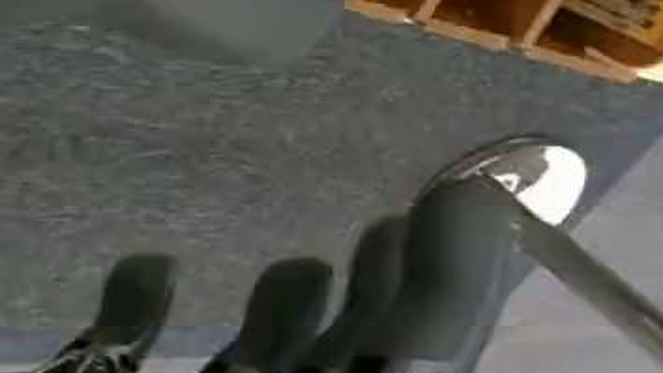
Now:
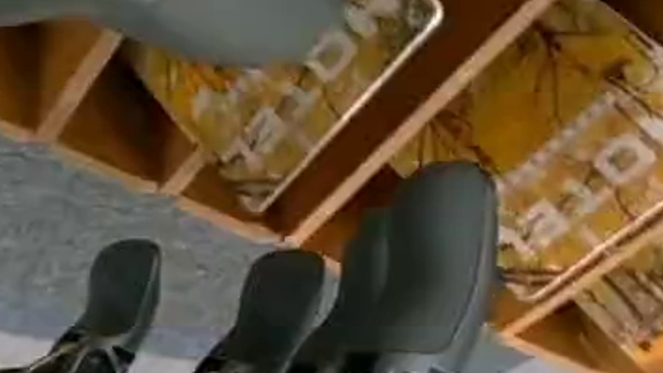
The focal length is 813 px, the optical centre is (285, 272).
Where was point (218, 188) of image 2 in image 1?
out of view
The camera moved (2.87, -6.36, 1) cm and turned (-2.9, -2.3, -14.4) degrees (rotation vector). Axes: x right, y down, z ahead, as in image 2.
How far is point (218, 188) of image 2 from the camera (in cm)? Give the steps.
In image 1: out of view, so can't triangulate
Estimated depth ≈ 16.3 cm
